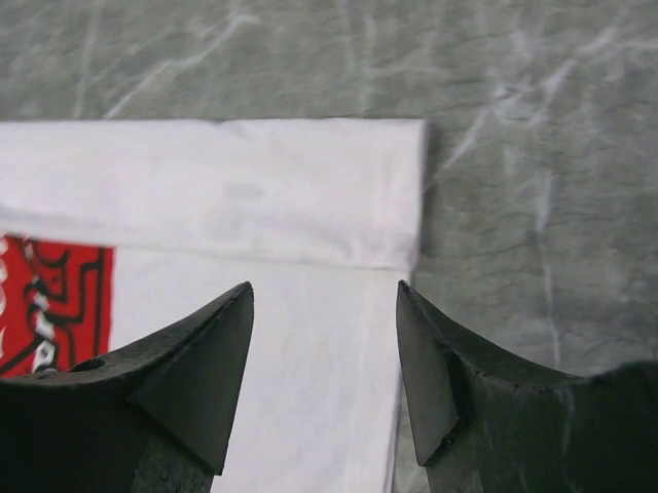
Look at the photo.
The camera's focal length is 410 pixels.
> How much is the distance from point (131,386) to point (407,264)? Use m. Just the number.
0.185
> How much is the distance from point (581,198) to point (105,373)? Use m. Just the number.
0.218
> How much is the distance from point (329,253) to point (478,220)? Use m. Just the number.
0.088
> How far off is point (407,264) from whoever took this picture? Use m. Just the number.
0.233
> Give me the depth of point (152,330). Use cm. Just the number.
29.3
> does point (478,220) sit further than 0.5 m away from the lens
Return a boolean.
false
